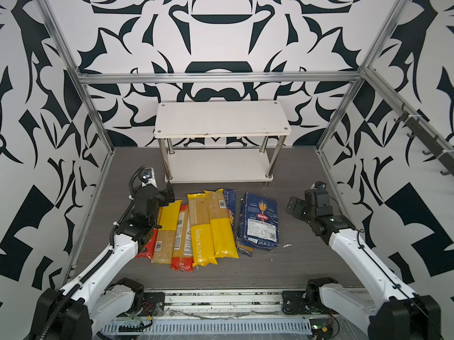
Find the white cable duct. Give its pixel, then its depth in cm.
(105, 328), 71.0 cm
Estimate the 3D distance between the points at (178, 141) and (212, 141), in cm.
19.3
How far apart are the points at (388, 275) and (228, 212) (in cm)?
56.5
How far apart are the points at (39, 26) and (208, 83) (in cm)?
63.9
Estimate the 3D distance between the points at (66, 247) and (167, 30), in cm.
93.2
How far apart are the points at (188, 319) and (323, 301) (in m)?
0.42
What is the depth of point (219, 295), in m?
0.78
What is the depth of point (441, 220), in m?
0.64
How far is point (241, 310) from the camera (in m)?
0.74
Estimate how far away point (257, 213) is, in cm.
87.8
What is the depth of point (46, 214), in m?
0.78
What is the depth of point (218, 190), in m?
1.01
